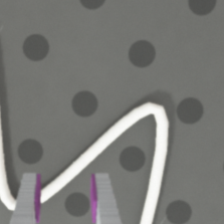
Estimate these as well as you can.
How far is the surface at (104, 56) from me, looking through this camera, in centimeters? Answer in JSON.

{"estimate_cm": 21.7}

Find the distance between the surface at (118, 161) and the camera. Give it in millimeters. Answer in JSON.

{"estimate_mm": 220}

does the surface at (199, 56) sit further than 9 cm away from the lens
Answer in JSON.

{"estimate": true}

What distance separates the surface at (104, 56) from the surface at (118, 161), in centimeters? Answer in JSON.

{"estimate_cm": 6.2}

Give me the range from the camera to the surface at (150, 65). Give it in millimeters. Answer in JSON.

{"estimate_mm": 219}

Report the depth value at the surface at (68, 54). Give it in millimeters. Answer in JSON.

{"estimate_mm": 215}

